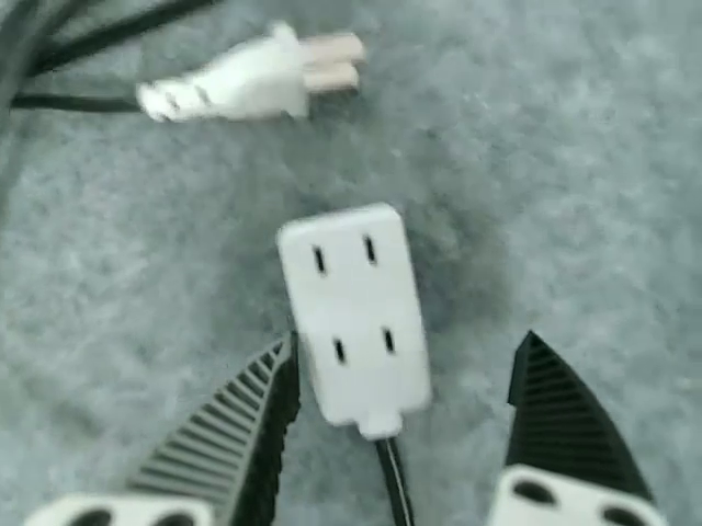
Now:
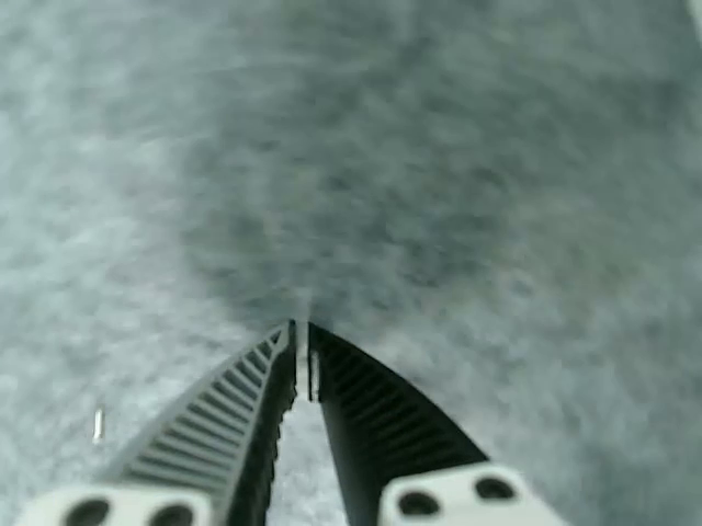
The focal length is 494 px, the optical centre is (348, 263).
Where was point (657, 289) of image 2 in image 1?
out of view
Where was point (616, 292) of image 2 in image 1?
out of view
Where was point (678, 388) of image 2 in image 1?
out of view
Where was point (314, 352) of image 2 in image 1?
on the gripper
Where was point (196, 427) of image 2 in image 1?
on the gripper
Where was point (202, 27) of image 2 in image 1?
out of view
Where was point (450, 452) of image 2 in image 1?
on the gripper
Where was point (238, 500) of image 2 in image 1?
on the gripper
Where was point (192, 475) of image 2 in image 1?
on the gripper
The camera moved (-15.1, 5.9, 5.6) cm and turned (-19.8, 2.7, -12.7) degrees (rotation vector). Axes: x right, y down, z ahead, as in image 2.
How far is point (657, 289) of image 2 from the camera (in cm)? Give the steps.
Same point in image 1: out of view, so can't triangulate
Depth by eye ~ 11.4 cm
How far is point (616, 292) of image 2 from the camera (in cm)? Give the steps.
Same point in image 1: out of view, so can't triangulate
Depth by eye ~ 11.4 cm
